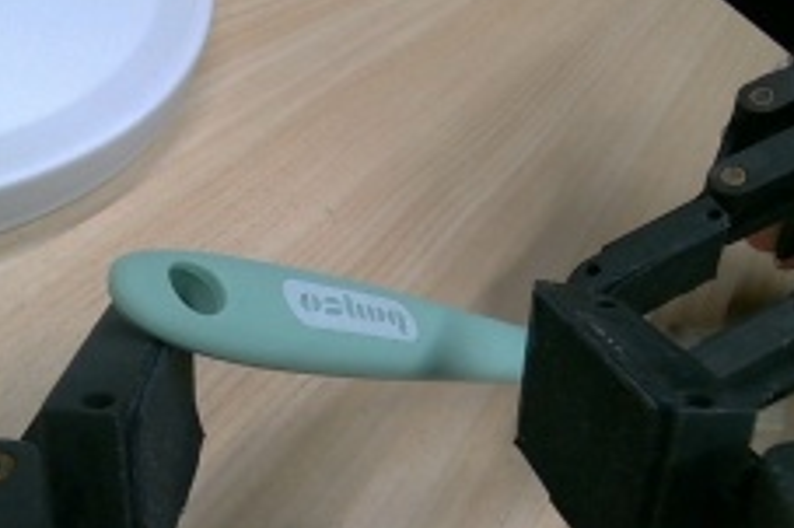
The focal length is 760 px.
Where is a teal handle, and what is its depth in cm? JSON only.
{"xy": [264, 316], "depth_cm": 9.1}
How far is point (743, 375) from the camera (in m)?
0.15
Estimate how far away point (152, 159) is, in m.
0.17
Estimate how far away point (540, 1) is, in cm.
30.1
